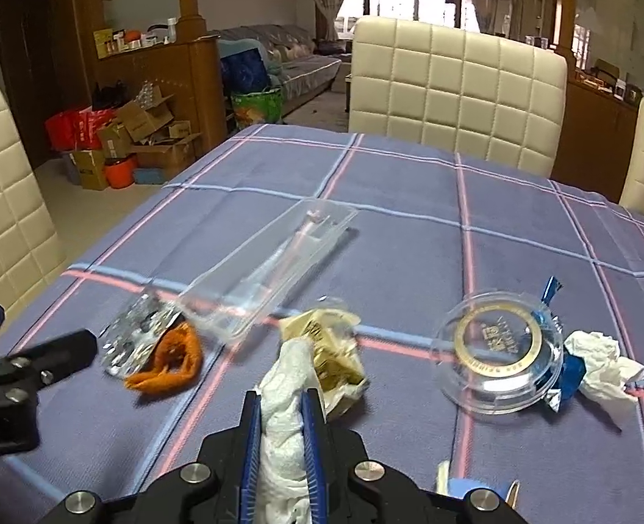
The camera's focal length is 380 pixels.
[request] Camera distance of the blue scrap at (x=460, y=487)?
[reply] 0.158 metres.
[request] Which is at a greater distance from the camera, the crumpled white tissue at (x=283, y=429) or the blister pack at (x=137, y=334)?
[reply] The blister pack.
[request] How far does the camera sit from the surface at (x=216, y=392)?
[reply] 0.201 metres.
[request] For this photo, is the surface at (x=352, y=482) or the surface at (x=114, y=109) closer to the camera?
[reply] The surface at (x=352, y=482).
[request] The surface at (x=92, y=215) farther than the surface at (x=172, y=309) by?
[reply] 1.678 metres.
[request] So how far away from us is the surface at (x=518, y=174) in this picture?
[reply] 0.493 metres.
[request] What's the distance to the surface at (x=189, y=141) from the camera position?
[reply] 2.190 metres.
